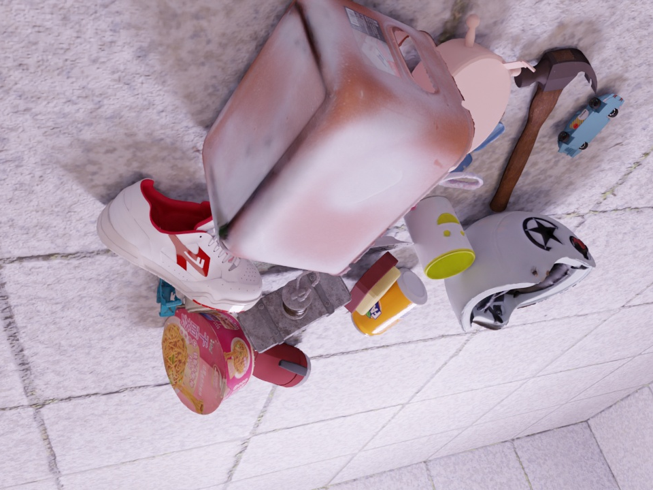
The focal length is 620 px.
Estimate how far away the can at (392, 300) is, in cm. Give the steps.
Edges: (361, 332), (419, 278)
Actual size across the line of sight ≈ 14.9 cm
Size in pixels = √((419 - 361)² + (332 - 278)²) = 79 px
Distance = focal length · actual size / size in pixels = 620 · 14.9 / 79 = 116.9 cm
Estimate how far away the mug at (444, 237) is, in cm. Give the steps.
Edges: (421, 200), (455, 275)
Actual size across the line of sight ≈ 12.9 cm
Size in pixels = √((455 - 421)² + (275 - 200)²) = 82 px
Distance = focal length · actual size / size in pixels = 620 · 12.9 / 82 = 97.5 cm
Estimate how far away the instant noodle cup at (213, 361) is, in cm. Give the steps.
Edges: (208, 312), (208, 414)
Actual size across the line of sight ≈ 17.1 cm
Size in pixels = 414 - 312 = 102 px
Distance = focal length · actual size / size in pixels = 620 · 17.1 / 102 = 103.9 cm
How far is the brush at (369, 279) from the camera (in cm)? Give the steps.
Edges: (395, 257), (349, 311)
Actual size across the line of sight ≈ 12.1 cm
Size in pixels = √((395 - 349)² + (311 - 257)²) = 71 px
Distance = focal length · actual size / size in pixels = 620 · 12.1 / 71 = 105.7 cm
